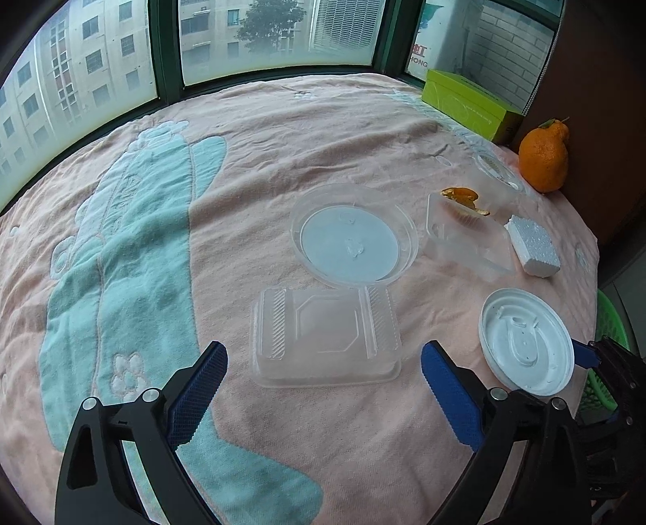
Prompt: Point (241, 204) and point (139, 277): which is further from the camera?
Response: Point (241, 204)

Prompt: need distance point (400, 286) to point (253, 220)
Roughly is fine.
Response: Roughly 121 mm

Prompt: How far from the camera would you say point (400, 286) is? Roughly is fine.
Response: Roughly 169 mm

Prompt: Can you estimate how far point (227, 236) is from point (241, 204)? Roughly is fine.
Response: Roughly 35 mm

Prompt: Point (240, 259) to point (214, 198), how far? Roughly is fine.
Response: Roughly 66 mm

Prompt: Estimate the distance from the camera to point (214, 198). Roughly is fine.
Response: Roughly 189 mm

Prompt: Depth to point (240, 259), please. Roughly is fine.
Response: Roughly 168 mm

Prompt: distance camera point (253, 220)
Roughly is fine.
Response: Roughly 186 mm

